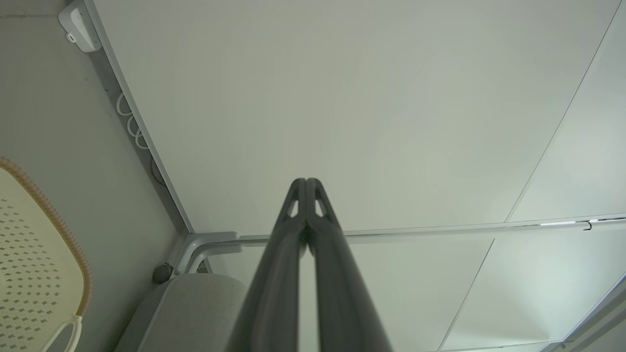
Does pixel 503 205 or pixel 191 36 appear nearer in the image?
pixel 191 36

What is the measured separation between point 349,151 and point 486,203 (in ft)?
1.78

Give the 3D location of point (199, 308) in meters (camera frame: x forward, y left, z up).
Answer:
(0.589, 0.281, -0.352)

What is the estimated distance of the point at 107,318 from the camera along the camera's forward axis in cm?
56.9

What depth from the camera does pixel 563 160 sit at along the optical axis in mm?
711

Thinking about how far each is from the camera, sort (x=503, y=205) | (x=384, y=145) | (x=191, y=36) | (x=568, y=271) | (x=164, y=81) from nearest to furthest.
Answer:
1. (x=191, y=36)
2. (x=164, y=81)
3. (x=384, y=145)
4. (x=503, y=205)
5. (x=568, y=271)

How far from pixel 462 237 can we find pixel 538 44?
664mm

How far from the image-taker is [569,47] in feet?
1.78

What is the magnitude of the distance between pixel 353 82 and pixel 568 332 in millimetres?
2076

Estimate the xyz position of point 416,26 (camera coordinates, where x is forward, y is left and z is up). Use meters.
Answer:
(0.518, -0.231, 0.315)

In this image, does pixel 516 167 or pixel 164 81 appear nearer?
pixel 164 81

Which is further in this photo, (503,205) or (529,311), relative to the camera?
(529,311)

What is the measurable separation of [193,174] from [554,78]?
3.383 ft

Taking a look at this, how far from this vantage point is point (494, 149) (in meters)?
0.70

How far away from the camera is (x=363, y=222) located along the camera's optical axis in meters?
0.86

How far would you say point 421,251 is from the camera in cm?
95.2

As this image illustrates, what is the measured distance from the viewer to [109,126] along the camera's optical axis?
61.5 centimetres

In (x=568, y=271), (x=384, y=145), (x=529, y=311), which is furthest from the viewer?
(x=529, y=311)

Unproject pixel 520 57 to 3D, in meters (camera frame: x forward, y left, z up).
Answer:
(0.557, -0.505, 0.269)

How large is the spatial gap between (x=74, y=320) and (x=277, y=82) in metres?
0.58

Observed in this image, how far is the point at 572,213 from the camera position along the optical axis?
84.4 cm

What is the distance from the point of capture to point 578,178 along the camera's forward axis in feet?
2.47

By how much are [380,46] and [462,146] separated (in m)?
0.39
